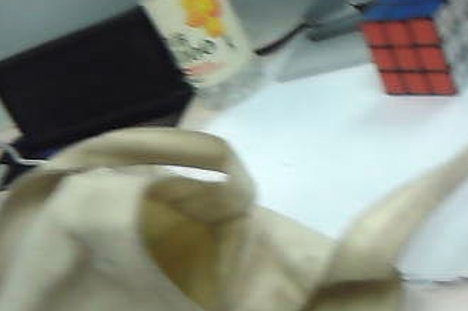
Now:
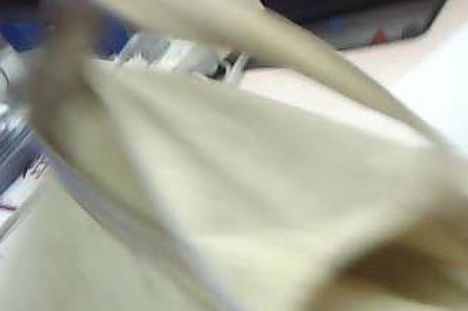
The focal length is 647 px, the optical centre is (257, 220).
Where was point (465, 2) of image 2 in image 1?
[200, 115]
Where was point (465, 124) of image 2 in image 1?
hidden
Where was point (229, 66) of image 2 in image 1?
out of view
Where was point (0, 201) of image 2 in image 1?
out of view
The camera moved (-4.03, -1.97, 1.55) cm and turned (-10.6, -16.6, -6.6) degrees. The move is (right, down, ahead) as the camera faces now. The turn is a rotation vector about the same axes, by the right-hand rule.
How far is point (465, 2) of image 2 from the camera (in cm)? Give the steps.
In image 1: (200, 115)
Lens distortion: small
Without the rotation = (200, 115) rotated by (10.6, 16.6, 6.6) degrees = (412, -12)
Shift in x = 412 - 465 = -53 px
Pixels from centre = 412 - 257 = 155 px
Depth = (focal length * move right - pixels from centre * move ahead) / shift = (647 * (-4.03) - 155 * 1.55) / (-53) = (-2607.41 - 240.25) / (-53) = -2847.66 / (-53) = 53.7 cm
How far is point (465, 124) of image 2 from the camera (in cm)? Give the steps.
In image 1: hidden, so can't triangulate
Depth by eye: about 42.1 cm
